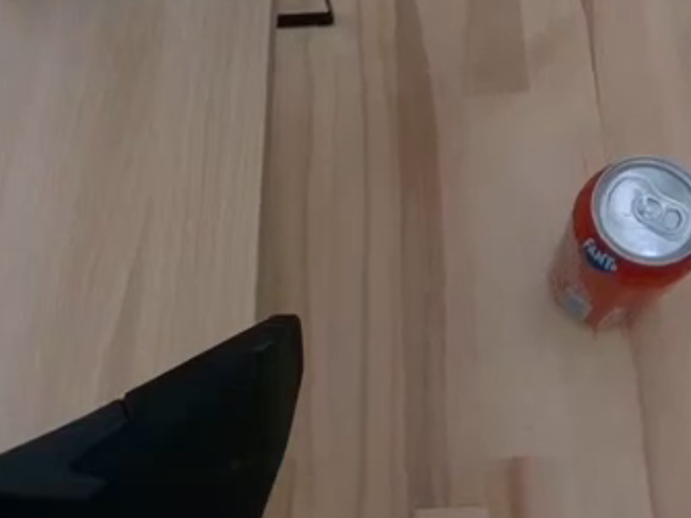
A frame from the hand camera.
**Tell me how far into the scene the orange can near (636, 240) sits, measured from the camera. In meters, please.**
0.289 m

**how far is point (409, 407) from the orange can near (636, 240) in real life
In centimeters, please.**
17.7 cm

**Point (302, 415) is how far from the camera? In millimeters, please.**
414 mm

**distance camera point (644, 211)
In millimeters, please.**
292 mm

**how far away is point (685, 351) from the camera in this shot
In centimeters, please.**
38.2 cm

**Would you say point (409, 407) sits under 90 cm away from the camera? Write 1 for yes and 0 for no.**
1

